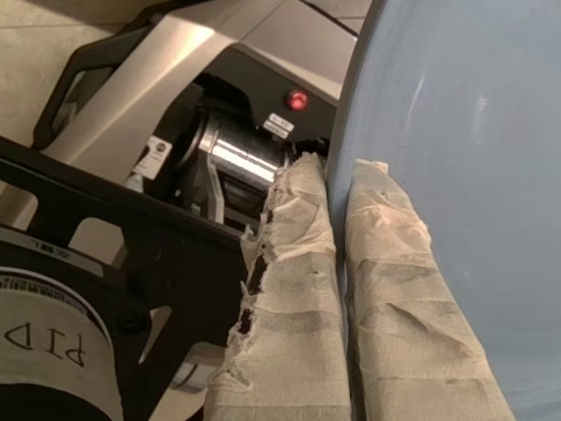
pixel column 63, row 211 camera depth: 23.6 centimeters
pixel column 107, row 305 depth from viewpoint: 23.2 centimeters
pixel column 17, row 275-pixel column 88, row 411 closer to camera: Pixel column 88, row 411
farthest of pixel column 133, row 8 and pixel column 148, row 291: Pixel column 133, row 8
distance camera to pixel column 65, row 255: 23.4 centimeters
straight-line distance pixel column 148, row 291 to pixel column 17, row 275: 5.4 centimeters
